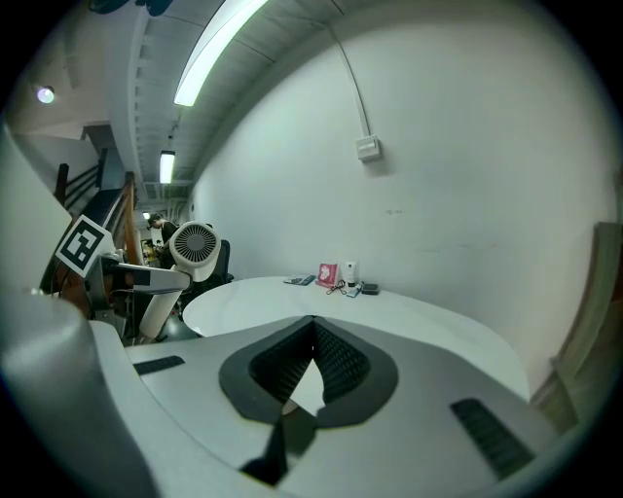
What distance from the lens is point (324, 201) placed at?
2.249ft

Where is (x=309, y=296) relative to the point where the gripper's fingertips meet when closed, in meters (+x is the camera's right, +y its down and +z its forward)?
(-0.010, 0.153, 0.482)

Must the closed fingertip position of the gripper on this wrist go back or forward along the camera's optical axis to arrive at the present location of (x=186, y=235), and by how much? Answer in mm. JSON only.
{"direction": "forward", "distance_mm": 63}

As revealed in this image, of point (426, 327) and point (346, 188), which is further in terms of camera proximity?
point (346, 188)

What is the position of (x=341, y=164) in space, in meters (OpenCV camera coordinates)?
(0.125, -0.364, 0.601)

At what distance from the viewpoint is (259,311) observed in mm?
497

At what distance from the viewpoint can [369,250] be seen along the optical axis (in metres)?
0.589

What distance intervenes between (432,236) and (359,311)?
1.199 ft

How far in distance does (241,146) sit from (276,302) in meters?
1.329

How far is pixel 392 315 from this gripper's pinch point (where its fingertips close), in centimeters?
41.0

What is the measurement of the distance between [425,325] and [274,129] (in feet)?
4.086

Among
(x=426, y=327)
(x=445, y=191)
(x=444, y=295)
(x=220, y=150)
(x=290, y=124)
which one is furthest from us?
(x=220, y=150)

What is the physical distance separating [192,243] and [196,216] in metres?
3.228

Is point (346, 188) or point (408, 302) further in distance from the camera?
point (346, 188)

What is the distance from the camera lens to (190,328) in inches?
14.85

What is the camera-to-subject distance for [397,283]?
1.743 feet

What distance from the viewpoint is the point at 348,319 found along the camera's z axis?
0.412m

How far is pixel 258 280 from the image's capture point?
824 mm

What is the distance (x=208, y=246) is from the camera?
18.2 centimetres

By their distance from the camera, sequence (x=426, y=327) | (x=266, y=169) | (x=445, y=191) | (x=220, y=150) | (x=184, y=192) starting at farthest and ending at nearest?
(x=184, y=192) > (x=220, y=150) > (x=266, y=169) > (x=445, y=191) > (x=426, y=327)

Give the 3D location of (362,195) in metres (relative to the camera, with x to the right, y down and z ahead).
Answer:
(0.203, -0.208, 0.571)

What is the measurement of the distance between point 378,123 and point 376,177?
238mm

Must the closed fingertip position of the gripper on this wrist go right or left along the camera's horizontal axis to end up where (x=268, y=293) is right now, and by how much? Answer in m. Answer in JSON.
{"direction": "left", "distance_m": 0.202}

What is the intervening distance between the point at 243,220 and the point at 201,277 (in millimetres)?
1112

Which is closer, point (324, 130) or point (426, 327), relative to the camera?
point (426, 327)

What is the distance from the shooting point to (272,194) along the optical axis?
2.986 feet

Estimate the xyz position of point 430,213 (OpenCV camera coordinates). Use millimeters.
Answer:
(411, -115, 428)
